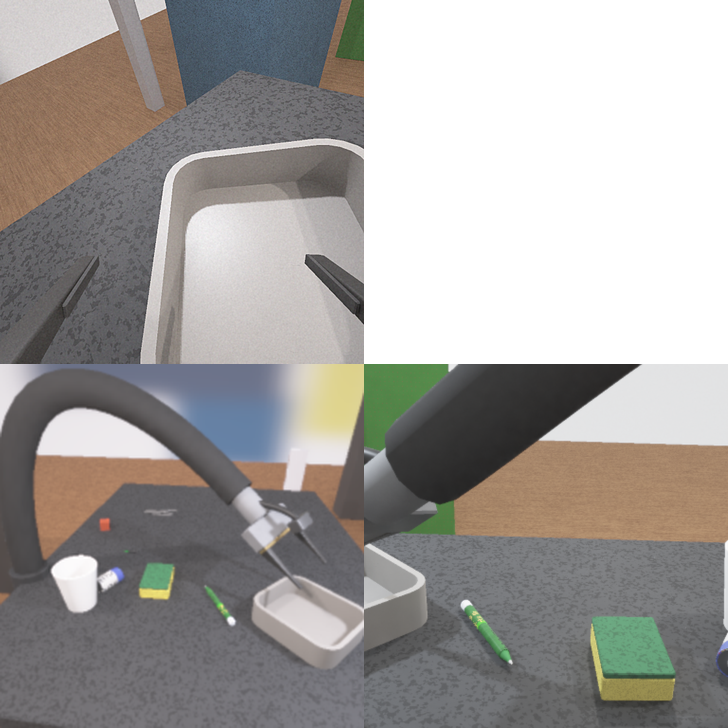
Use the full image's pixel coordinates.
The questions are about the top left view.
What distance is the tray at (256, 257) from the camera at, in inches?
6.6 inches.

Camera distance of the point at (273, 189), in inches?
8.0 inches.

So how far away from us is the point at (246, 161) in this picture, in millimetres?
189 millimetres.

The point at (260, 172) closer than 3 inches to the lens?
No.

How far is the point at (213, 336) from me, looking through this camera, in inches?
5.6 inches.

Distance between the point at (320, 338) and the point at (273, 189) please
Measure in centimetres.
11.2 centimetres.

